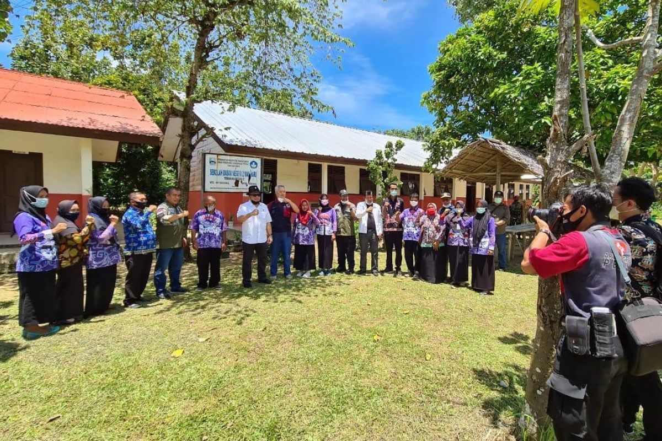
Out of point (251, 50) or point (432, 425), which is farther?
point (251, 50)

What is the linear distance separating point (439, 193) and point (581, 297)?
1752 centimetres

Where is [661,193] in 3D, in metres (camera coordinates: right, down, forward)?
(8.66, -0.72, 8.88)

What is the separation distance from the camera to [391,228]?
22.9 ft

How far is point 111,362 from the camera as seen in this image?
3.29 m

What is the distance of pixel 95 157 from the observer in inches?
468

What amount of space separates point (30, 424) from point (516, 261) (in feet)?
32.4

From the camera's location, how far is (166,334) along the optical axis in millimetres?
3934

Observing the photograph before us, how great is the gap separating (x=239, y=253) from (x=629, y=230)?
8.46m

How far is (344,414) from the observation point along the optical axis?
258 cm

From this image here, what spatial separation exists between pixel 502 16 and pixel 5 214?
46.1 ft

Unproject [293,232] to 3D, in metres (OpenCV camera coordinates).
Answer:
(-0.78, 0.24, 6.95)

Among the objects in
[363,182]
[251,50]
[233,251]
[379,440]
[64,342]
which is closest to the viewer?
[379,440]

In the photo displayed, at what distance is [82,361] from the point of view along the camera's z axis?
10.8ft

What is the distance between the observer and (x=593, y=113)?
7.36 meters

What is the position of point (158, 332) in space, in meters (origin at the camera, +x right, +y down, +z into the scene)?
(-2.05, 1.32, 4.01)

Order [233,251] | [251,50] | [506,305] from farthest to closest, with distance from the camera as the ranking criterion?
1. [233,251]
2. [251,50]
3. [506,305]

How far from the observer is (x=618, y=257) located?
1.74 m

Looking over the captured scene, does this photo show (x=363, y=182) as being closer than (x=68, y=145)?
No

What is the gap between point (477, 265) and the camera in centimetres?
597

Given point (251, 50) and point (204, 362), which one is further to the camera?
point (251, 50)

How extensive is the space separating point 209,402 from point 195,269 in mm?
5035

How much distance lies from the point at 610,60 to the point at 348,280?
787cm
